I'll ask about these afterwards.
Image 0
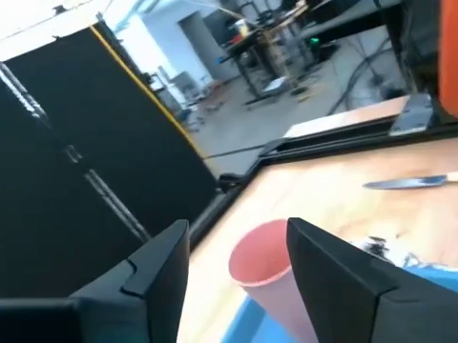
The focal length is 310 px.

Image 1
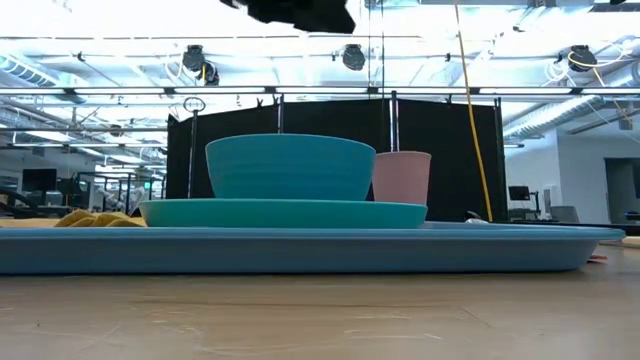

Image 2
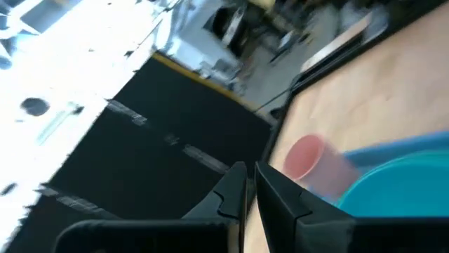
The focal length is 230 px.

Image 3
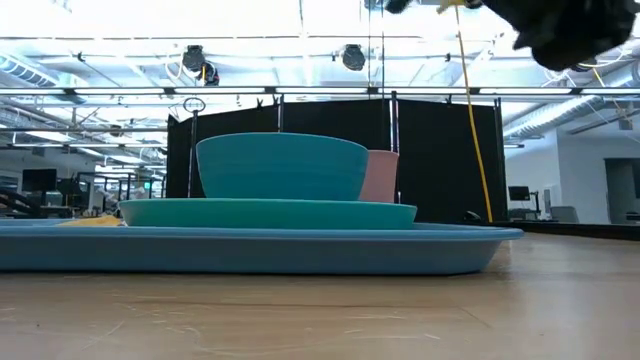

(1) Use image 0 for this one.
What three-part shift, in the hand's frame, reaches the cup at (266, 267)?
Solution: Estimate: 5 centimeters right, 12 centimeters down and 15 centimeters forward.
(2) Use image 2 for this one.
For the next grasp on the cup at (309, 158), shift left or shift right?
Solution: My answer: right.
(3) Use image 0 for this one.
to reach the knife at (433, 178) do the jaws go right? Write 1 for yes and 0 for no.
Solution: 1
